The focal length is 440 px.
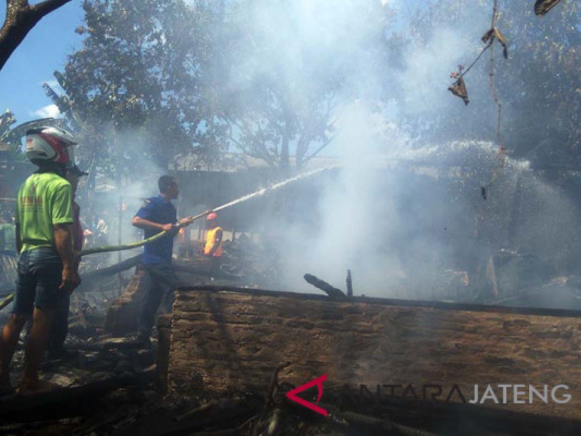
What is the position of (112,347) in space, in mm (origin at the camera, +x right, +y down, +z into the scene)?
(-1827, 1326, 4483)

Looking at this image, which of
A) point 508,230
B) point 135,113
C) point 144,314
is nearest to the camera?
point 144,314

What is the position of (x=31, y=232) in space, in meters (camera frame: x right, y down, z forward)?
(-1.91, 0.11, 3.22)

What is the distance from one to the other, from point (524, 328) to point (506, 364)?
26 cm

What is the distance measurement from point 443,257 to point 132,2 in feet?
46.5

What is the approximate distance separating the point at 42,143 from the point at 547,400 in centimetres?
403

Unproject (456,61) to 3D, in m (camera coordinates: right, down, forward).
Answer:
(6.23, -5.88, 16.82)

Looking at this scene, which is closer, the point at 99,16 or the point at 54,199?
the point at 54,199

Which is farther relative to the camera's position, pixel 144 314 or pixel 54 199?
pixel 144 314

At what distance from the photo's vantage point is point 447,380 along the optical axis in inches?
118

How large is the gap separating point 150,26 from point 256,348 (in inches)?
647

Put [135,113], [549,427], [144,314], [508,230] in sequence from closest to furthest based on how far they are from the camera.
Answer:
1. [549,427]
2. [144,314]
3. [508,230]
4. [135,113]

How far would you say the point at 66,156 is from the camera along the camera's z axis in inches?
140

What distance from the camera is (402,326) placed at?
9.89 feet

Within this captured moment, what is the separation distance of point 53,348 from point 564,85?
16842 mm

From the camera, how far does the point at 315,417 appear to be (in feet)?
9.57

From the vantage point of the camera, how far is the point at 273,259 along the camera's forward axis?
1125cm

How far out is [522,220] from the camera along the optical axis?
13912mm

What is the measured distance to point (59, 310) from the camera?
405 centimetres

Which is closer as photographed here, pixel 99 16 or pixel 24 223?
pixel 24 223

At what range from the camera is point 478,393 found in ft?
9.66

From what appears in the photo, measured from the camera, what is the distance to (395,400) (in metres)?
3.00

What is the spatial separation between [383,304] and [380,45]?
1749 cm
